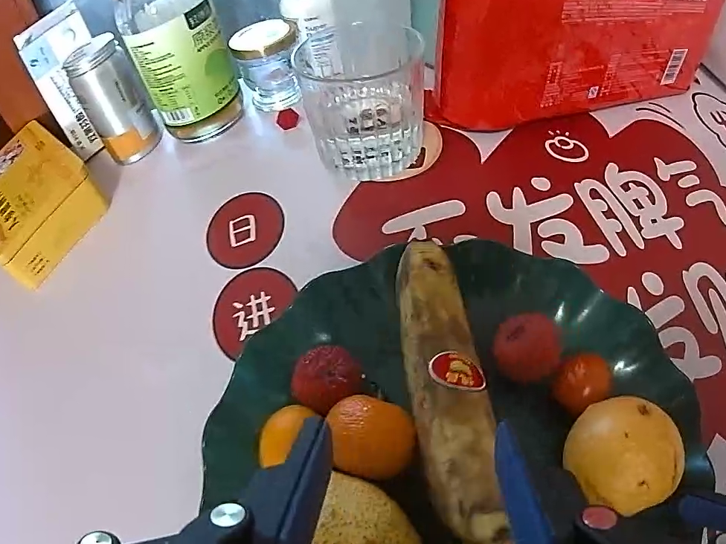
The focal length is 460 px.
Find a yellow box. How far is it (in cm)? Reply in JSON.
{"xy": [35, 202], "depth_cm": 25.5}
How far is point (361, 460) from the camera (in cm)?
17.3
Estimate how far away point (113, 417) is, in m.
0.23
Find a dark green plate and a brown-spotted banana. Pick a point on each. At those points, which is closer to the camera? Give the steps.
Dark green plate: pixel (642, 328), depth ≈ 21.5 cm
Brown-spotted banana: pixel (448, 392), depth ≈ 18.7 cm
Comparison: 18.7 < 21.5
Closer to the camera: brown-spotted banana
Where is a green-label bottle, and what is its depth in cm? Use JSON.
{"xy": [176, 42], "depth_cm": 24.9}
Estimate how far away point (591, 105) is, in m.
0.32
